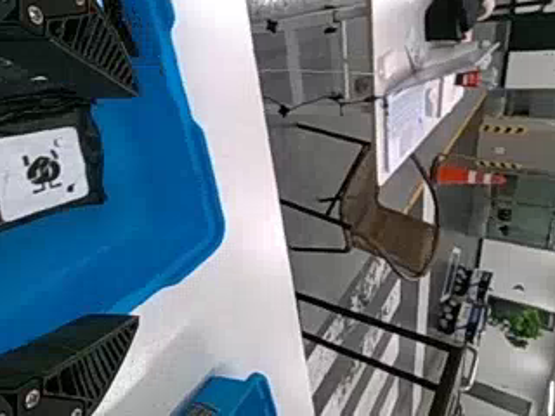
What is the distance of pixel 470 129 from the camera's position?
663.4 centimetres

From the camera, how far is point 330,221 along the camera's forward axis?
1.58 metres

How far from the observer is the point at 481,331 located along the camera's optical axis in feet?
23.86

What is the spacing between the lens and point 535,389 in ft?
24.67

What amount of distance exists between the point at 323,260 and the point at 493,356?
24.214 ft

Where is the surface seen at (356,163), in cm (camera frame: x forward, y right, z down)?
(167.1, 35.1, -19.7)

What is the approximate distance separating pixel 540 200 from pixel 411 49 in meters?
9.31

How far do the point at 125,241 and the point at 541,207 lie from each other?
10257 mm

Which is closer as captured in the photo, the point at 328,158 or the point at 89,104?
the point at 89,104

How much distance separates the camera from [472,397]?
319.77 inches

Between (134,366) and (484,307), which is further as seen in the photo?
(484,307)

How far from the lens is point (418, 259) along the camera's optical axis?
181.9 cm

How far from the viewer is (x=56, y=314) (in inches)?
11.31

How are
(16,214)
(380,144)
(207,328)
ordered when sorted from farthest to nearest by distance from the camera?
(380,144), (207,328), (16,214)

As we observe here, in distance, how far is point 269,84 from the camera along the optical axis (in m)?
1.74

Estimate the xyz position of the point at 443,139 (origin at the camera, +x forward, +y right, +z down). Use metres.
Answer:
(5.148, 2.281, -0.946)

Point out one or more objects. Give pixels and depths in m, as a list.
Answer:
- packet (40, 174): 0.264 m

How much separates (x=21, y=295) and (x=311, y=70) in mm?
1910
